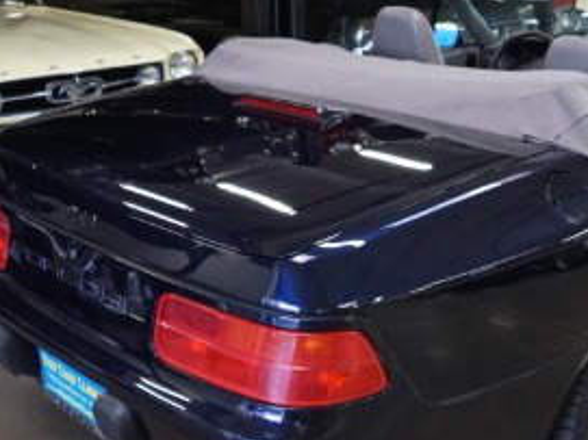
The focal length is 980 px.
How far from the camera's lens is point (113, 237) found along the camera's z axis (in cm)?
191

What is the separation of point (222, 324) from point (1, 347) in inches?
30.9

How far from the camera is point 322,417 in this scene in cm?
162

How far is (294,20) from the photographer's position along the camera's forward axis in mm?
4808

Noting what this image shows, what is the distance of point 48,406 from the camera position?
2.97m

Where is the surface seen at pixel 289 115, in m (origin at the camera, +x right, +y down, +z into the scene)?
(-0.01, -0.25, 2.34)

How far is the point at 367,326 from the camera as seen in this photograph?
5.30 ft

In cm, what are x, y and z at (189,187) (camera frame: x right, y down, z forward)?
(-20, -6, 192)

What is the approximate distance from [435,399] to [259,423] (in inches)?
12.2

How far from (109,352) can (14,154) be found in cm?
62

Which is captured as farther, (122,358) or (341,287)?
(122,358)

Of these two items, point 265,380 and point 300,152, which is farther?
point 300,152

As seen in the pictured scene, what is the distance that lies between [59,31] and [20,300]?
10.2ft

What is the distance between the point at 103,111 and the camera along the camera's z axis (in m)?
2.55

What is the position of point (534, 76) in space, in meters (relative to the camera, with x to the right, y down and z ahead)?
(0.56, -0.33, 2.23)

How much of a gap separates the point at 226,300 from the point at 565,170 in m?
0.76

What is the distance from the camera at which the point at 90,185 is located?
2.03 meters

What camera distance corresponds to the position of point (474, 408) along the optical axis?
176cm

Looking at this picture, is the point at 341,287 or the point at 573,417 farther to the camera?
the point at 573,417

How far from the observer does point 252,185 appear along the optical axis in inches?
74.7

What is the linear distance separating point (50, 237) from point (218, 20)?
5.05m
